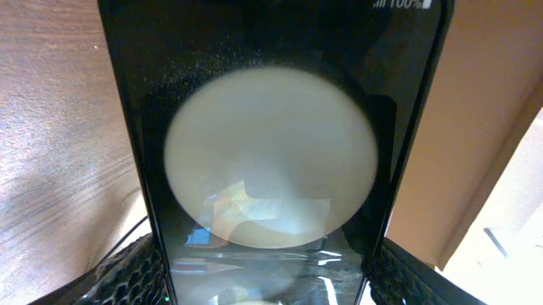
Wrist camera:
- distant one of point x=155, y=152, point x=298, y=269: point x=298, y=269
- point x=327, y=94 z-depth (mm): 69
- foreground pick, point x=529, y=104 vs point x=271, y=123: point x=271, y=123
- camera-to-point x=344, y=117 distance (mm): 71
